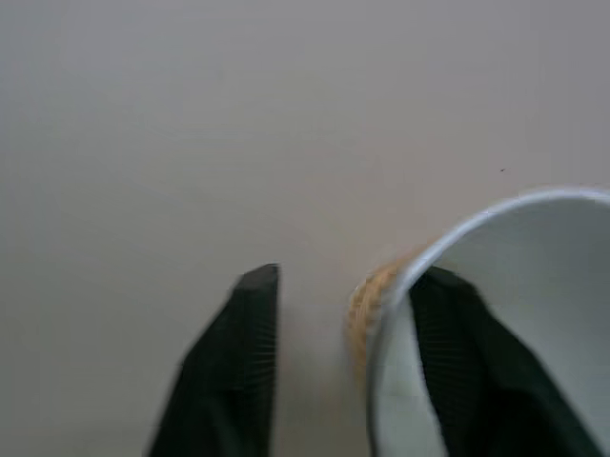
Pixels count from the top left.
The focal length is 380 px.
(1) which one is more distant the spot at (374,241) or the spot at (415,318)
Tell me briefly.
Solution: The spot at (374,241) is more distant.
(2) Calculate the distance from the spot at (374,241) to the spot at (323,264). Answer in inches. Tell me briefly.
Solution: Best guess: 0.9 inches.
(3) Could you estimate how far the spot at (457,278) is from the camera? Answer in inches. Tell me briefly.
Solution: It's about 3.3 inches away.
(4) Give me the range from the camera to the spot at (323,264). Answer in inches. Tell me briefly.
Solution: Approximately 5.5 inches.
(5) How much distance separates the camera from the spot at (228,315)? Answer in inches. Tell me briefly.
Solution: Depth: 2.9 inches.
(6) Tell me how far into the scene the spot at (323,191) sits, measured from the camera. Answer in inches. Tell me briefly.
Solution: I'd say 5.5 inches.
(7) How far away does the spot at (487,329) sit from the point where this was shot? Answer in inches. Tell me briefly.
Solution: Depth: 2.7 inches.
